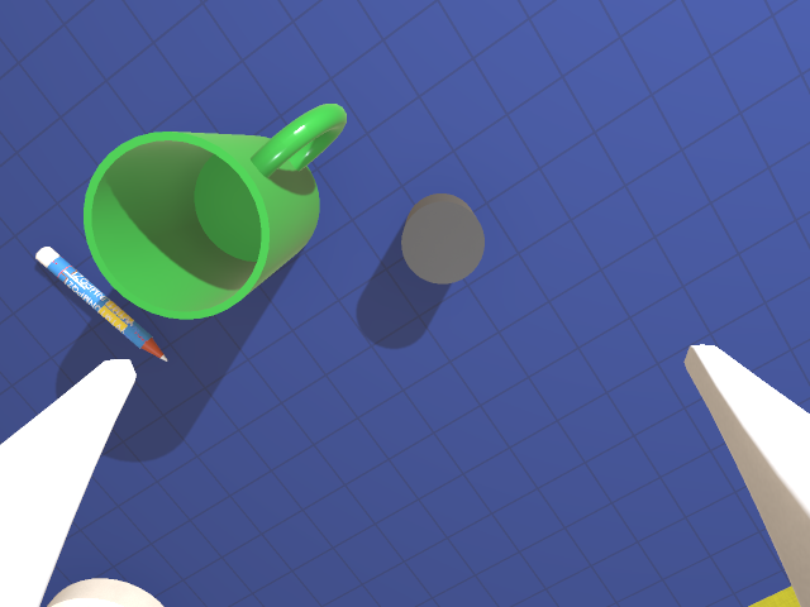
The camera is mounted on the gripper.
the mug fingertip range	24 centimeters.
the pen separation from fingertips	28 centimeters.
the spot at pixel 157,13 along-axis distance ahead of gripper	24 centimeters.
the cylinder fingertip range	17 centimeters.
